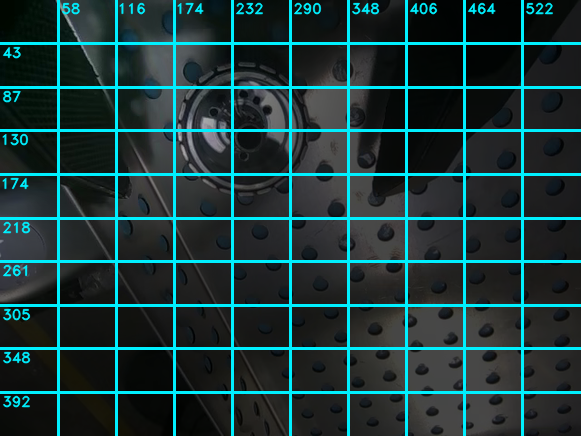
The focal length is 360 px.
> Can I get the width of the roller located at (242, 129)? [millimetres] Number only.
35
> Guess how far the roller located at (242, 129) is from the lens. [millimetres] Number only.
94
